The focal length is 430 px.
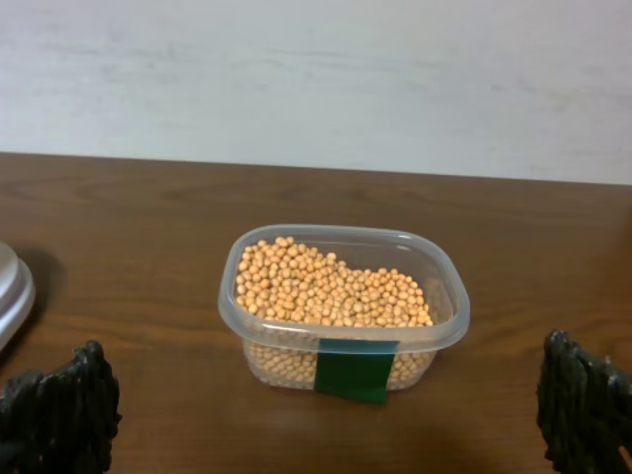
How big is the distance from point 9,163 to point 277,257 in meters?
0.474

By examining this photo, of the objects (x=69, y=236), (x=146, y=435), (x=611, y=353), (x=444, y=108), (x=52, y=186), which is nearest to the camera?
(x=146, y=435)

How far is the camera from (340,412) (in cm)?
28.1

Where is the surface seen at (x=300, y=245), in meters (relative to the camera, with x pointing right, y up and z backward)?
(-0.011, -0.006, -0.324)

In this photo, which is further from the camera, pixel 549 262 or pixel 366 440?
pixel 549 262

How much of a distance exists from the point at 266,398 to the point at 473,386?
14.8cm

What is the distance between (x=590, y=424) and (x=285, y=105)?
55.0cm

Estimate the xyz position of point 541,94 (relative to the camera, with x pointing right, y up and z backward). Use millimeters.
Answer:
(309, 196, -578)

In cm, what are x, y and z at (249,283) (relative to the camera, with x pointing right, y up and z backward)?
(-4.3, -3.0, -27.9)

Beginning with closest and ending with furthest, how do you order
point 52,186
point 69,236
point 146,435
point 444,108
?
point 146,435 < point 69,236 < point 52,186 < point 444,108

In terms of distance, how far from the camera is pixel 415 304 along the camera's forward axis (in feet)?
1.045

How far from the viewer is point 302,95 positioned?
0.567 metres

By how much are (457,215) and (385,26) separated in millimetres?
251

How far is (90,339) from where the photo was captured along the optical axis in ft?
1.047

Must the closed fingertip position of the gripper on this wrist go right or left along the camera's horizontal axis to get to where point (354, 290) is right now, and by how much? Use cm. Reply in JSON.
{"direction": "right", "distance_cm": 2.8}

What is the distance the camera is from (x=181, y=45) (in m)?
0.529

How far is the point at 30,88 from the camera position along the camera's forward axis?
0.547 metres

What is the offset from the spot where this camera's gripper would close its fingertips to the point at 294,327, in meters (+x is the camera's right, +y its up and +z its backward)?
(-0.013, -0.017, -0.148)

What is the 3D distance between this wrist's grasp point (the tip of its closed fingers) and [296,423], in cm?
19.7

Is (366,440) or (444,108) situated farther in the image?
(444,108)

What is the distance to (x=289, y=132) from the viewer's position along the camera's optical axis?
593mm

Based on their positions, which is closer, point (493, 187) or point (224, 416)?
point (224, 416)

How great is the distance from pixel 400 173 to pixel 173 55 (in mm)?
347

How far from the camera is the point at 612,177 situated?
648 millimetres

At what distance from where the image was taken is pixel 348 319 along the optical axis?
0.283 meters

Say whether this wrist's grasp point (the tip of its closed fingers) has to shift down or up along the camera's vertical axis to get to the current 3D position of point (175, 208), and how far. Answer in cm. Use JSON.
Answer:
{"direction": "up", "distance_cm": 6.7}

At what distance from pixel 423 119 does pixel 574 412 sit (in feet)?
1.836
